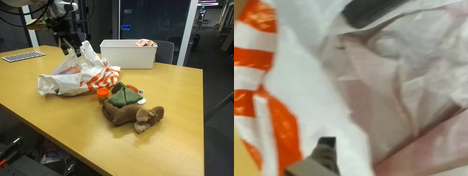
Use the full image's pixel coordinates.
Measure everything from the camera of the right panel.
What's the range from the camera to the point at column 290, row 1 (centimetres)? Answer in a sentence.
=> The camera is separated from the point at column 290, row 1 by 20.9 centimetres.
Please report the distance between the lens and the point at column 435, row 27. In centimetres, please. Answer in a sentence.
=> Along the camera's viewing axis, the point at column 435, row 27 is 30.4 centimetres out.
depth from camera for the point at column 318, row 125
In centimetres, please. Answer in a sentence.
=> The distance from the camera to the point at column 318, row 125 is 26.1 centimetres.
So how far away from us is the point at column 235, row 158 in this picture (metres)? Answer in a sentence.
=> The camera sees the point at column 235, row 158 at a depth of 0.419 metres.
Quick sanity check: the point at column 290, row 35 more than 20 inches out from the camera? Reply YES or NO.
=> NO
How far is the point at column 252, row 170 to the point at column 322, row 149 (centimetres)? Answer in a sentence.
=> The point at column 322, row 149 lies at a distance from the point at column 252, row 170 of about 30.9 centimetres.
